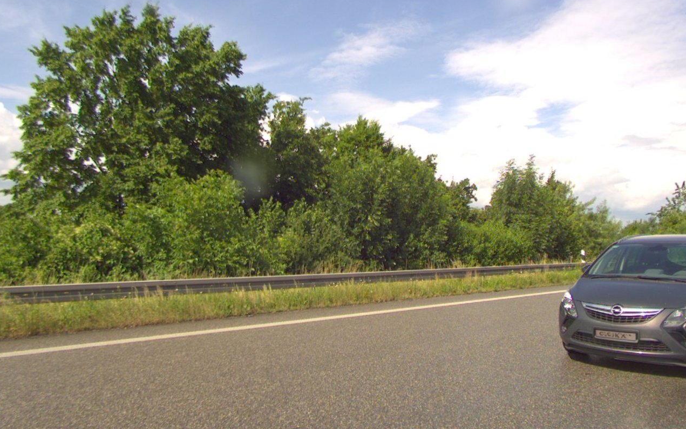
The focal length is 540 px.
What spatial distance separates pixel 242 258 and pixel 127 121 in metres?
8.42

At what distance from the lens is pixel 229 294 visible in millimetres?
11509

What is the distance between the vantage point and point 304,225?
1821 cm

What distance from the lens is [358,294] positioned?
45.5 feet

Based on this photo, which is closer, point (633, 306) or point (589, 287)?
point (633, 306)

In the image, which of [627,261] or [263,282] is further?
[263,282]

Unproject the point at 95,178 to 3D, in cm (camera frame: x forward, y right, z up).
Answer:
(1999, -946, 131)

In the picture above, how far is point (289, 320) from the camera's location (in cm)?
1022

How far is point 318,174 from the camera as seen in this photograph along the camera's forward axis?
954 inches

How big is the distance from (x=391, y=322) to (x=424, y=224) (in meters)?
11.4

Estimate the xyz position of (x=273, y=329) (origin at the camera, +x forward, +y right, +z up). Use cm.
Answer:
(906, -120, -190)

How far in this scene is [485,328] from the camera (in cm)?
946

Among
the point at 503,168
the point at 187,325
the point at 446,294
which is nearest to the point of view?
the point at 187,325

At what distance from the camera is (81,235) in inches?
513

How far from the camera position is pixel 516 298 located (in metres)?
14.8

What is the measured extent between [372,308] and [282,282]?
226 centimetres

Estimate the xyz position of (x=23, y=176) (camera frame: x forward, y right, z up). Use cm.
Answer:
(1894, -1167, 134)

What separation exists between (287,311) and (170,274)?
2.78 meters

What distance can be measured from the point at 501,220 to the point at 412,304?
1355 cm

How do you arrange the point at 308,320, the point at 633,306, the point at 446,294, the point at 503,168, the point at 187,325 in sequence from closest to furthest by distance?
the point at 633,306
the point at 187,325
the point at 308,320
the point at 446,294
the point at 503,168

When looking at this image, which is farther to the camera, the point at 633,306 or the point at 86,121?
the point at 86,121

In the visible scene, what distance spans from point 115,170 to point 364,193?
8999 mm

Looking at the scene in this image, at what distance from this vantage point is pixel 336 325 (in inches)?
379
